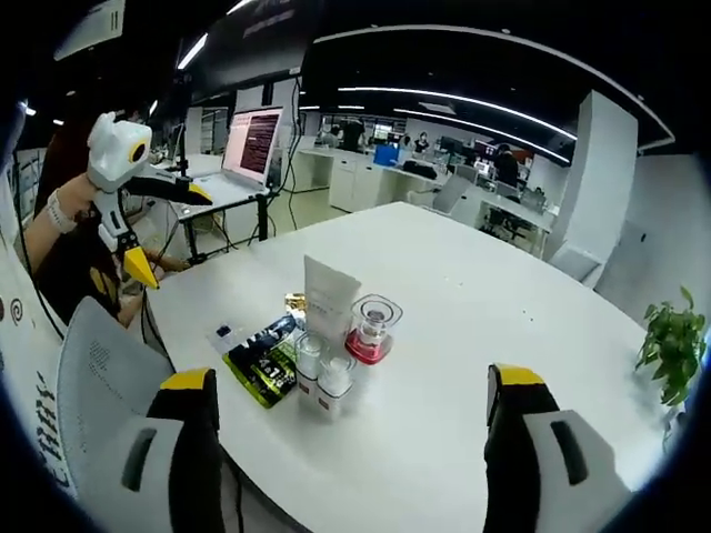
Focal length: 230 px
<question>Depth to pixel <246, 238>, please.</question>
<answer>2.11 m</answer>
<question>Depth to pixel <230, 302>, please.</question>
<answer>0.40 m</answer>
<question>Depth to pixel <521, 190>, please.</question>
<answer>2.82 m</answer>
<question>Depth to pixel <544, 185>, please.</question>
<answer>3.72 m</answer>
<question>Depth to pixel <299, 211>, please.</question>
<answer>2.92 m</answer>
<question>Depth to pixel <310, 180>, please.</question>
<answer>3.60 m</answer>
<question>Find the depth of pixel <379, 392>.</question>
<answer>0.29 m</answer>
